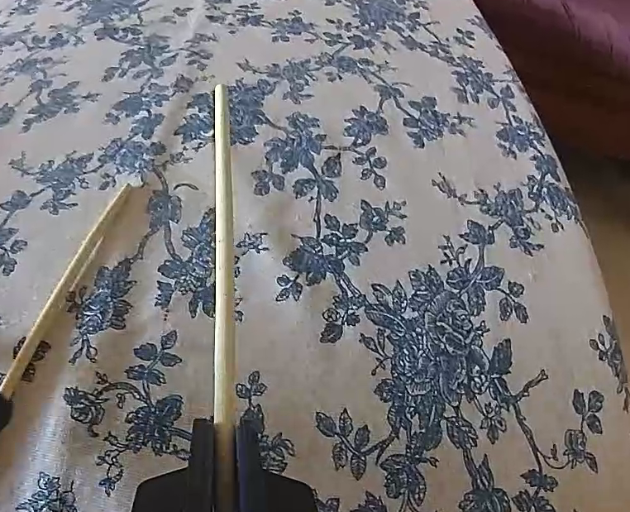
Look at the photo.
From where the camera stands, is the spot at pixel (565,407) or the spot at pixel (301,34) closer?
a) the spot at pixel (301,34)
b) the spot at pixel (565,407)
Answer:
b) the spot at pixel (565,407)
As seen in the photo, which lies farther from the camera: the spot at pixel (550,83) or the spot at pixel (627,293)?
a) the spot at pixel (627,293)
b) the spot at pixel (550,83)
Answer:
a) the spot at pixel (627,293)
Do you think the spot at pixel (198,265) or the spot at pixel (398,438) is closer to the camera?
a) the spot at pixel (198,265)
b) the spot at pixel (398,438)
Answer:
b) the spot at pixel (398,438)
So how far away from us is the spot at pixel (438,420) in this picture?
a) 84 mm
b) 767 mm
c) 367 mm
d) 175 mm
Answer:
d) 175 mm
